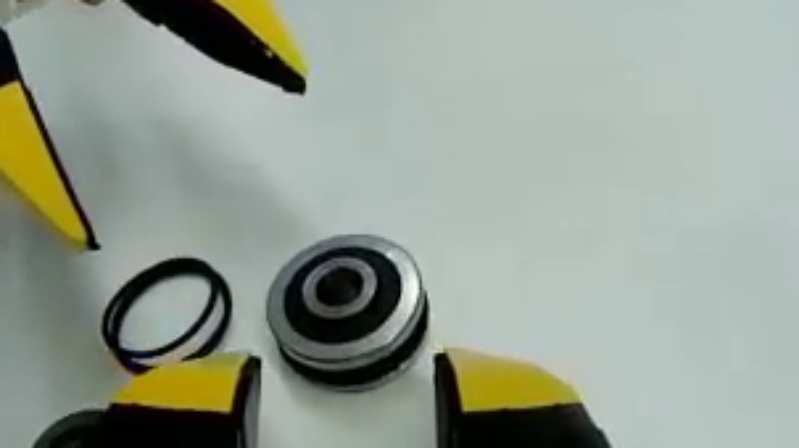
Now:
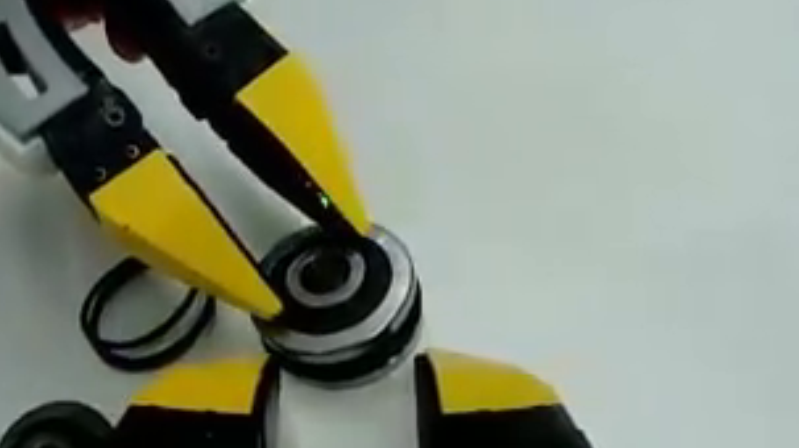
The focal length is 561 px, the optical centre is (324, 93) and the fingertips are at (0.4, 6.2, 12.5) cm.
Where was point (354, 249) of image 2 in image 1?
[366, 262]
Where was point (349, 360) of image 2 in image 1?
[359, 367]
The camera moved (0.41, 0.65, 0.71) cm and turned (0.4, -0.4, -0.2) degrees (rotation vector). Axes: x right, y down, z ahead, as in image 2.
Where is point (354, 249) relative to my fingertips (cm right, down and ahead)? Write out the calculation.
Same point in image 1: (366, 262)
Lens distortion: too large to triangulate
Estimated depth ≈ 13.3 cm
Right of the camera = (x - centre x) · depth / focal length = (354 - 324) · 13.3 / 561 = 0.7 cm
Down from the camera = (y - centre y) · depth / focal length = (249 - 93) · 13.3 / 561 = 3.7 cm
Offset = (right, down, depth) - fingertips = (0.7, 3.7, 13.3) - (0.4, 6.2, 12.5) = (0.3, -2.5, 0.8) cm
Is that point where the fingertips would close? no
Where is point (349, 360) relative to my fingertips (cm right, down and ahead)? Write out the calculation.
Same point in image 1: (359, 367)
Lens distortion: too large to triangulate
Estimated depth ≈ 11.7 cm
Right of the camera ≈ 0.6 cm
Down from the camera ≈ 6.1 cm
Offset = (right, down, depth) - fingertips = (0.6, 6.1, 11.7) - (0.4, 6.2, 12.5) = (0.2, -0.1, -0.8) cm
Is that point where the fingertips would close? yes
